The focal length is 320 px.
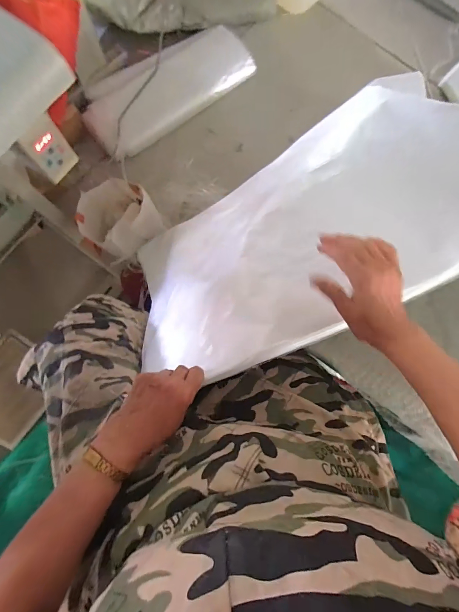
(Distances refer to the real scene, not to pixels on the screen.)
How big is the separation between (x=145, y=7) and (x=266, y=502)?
4.731ft

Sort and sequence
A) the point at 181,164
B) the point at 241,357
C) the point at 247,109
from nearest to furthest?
1. the point at 241,357
2. the point at 181,164
3. the point at 247,109

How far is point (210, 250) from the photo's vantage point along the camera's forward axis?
600 mm

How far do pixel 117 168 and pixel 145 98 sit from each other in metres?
0.233

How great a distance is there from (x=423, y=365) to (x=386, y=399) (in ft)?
0.485

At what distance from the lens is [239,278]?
1.614ft

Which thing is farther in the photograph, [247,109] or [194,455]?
[247,109]

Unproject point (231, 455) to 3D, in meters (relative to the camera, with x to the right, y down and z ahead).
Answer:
(0.002, 0.158, 0.336)

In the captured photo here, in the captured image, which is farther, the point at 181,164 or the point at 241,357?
the point at 181,164

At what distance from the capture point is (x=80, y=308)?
0.614 metres

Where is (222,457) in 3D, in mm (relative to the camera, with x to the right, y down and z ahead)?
(-7, 162, 337)

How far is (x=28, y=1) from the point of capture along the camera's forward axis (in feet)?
2.315

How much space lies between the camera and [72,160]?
48.5 centimetres

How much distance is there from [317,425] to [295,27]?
1.507m

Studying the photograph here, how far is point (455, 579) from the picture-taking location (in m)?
0.203

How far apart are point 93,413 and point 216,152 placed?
0.944 metres

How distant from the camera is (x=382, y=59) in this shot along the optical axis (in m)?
1.225

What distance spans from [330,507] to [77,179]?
1.114 metres

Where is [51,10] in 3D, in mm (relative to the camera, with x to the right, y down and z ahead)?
(-417, -691, 741)

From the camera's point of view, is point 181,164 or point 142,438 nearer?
point 142,438

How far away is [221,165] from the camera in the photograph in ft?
3.538

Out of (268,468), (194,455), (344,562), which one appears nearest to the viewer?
(344,562)

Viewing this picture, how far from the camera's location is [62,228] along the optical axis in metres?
0.853
